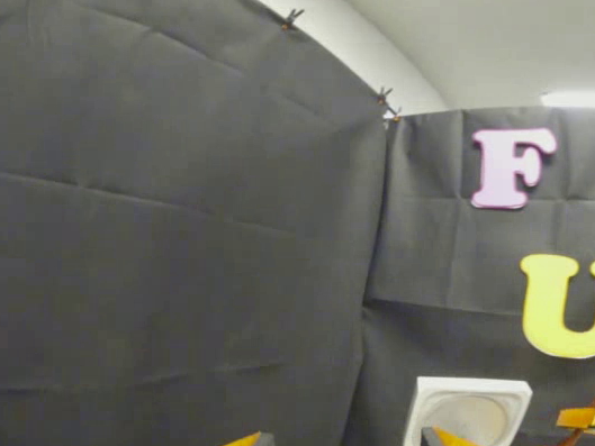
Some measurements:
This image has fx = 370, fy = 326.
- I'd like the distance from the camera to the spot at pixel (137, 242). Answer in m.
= 0.677
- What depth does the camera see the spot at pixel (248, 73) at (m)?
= 0.908
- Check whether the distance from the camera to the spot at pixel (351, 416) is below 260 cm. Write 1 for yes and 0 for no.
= 1
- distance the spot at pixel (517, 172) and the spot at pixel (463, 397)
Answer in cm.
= 89.4
